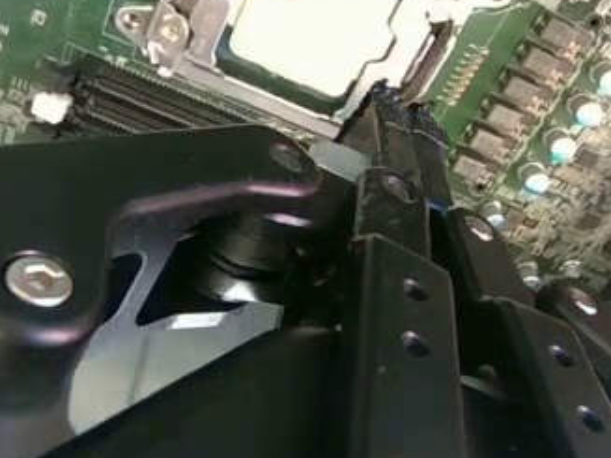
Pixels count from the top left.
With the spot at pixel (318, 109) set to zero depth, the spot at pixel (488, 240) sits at -11.0 centimeters.
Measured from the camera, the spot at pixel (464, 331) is 10.6 centimeters away.
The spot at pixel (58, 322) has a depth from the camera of 6.9 centimeters.
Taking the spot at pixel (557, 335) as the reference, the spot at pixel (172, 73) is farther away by 13.3 centimeters.
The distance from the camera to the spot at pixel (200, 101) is 23.6 centimeters.
